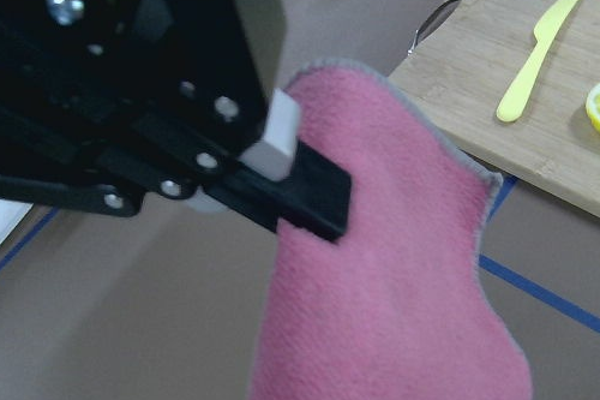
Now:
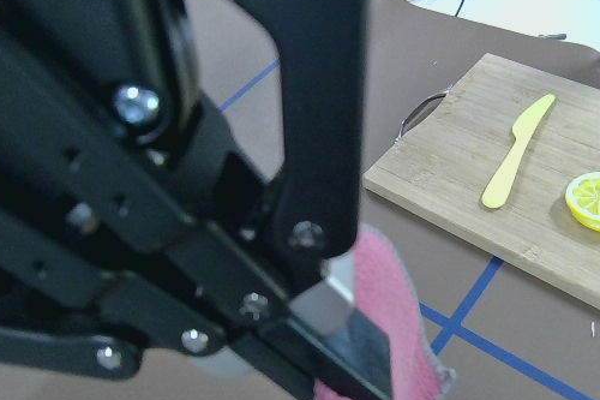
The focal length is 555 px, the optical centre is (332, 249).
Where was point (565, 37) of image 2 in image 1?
out of view
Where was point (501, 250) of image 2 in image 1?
[514, 167]
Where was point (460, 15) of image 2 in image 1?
out of view
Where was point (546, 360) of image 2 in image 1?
[556, 281]
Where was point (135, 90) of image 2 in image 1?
moved
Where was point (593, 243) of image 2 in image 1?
out of view
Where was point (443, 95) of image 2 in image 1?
out of view
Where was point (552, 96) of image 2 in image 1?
out of view
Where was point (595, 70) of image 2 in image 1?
out of view
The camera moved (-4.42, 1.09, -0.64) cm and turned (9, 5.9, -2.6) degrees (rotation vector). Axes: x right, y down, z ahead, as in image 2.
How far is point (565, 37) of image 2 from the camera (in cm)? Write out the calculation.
Match in image 1: out of view, so can't triangulate
Depth ≈ 68.5 cm
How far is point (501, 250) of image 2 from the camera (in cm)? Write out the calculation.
Match in image 1: (514, 167)
Lens distortion: small
Corrected for the turn = (514, 167) rotated by (-9, -5.9, 2.6) degrees = (453, 263)
Disparity in x = 453 − 501 = -48 px
Pixels from centre = 453 − 332 = 121 px
Depth = (focal length × move right − pixels from centre × move ahead) ÷ disparity = (555 × (-4.42) − 121 × (-0.64)) ÷ (-48) = (-2453.1 − (-77.44)) ÷ (-48) = -2375.66 ÷ (-48) = 49.5 cm
